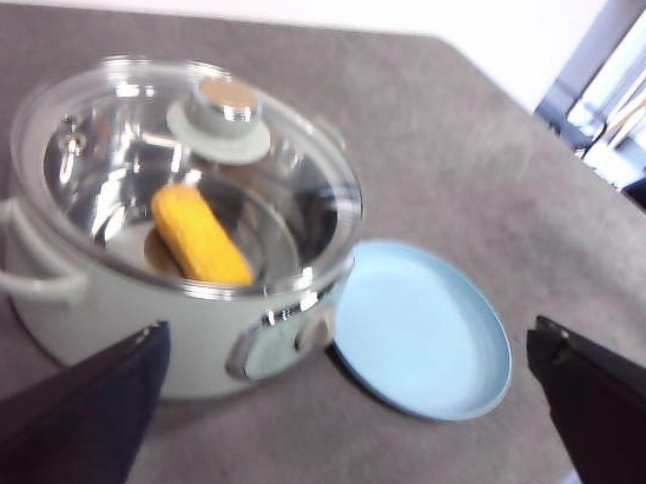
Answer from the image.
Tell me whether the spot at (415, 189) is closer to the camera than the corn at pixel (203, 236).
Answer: no
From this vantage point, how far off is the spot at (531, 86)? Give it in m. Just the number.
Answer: 1.608
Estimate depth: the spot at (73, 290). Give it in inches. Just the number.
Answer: 12.1
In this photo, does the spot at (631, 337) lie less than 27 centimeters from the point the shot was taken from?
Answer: no
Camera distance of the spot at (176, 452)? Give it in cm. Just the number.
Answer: 6.8
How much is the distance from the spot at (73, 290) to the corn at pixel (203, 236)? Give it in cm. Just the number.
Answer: 11.9
